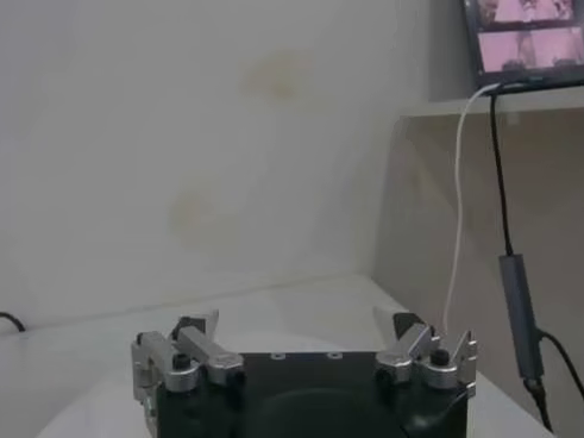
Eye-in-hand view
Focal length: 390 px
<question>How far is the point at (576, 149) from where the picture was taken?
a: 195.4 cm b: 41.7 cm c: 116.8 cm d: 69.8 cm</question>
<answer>d: 69.8 cm</answer>
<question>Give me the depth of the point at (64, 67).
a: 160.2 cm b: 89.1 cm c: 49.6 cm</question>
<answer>c: 49.6 cm</answer>
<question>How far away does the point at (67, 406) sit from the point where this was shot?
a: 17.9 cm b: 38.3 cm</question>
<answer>b: 38.3 cm</answer>
